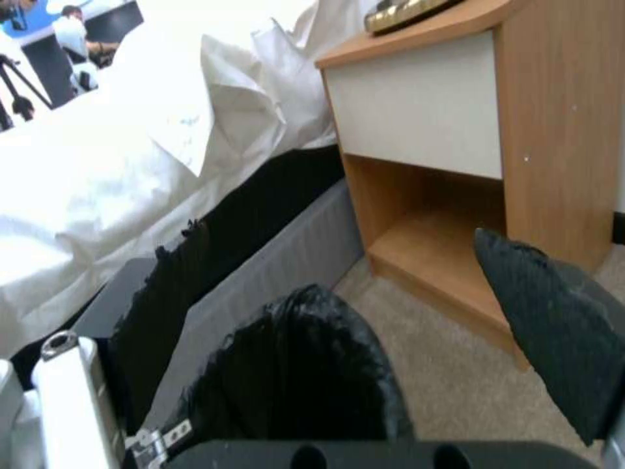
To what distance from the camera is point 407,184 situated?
0.853 m

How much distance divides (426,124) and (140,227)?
1.661 feet

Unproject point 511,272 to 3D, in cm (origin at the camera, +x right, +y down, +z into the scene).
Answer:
(6.0, 0.8, 9.7)

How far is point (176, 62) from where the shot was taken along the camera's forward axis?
53.1cm

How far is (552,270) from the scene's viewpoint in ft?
0.279

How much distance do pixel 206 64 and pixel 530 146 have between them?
1.617 feet

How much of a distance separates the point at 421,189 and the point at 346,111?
335mm

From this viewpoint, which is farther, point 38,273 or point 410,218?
point 410,218

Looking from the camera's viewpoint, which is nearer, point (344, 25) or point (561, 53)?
point (561, 53)

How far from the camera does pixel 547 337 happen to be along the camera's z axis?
0.084 metres

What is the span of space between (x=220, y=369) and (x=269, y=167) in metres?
0.452

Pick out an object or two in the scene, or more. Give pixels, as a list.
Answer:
- black liner (300,365)

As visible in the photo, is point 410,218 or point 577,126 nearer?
point 577,126

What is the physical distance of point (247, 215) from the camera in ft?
2.370

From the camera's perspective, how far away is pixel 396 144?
22.83 inches

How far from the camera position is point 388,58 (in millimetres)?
511

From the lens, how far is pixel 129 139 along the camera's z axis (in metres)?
0.549

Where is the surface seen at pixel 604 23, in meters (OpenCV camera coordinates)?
(0.429, -0.235, 0.470)
